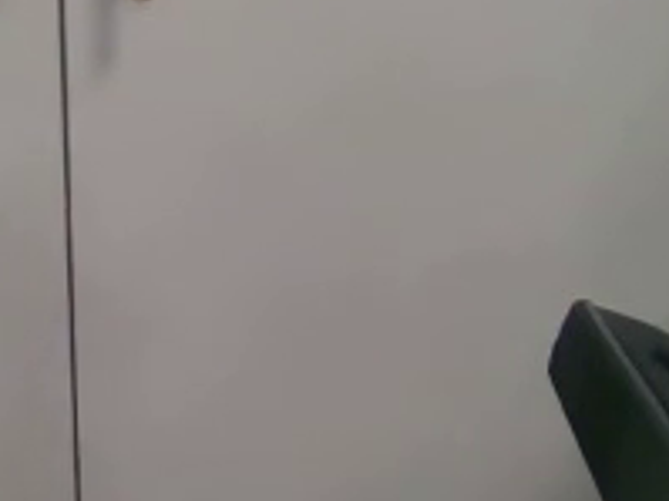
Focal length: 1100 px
* **real distance the spot at [129, 159] to the spot at [85, 189]:** 3.2 cm
* **Euclidean distance the spot at [398, 196] to the spot at [344, 263]:** 5.3 cm
* **farther target (the spot at [189, 5], the spot at [344, 263]):** The spot at [344, 263]
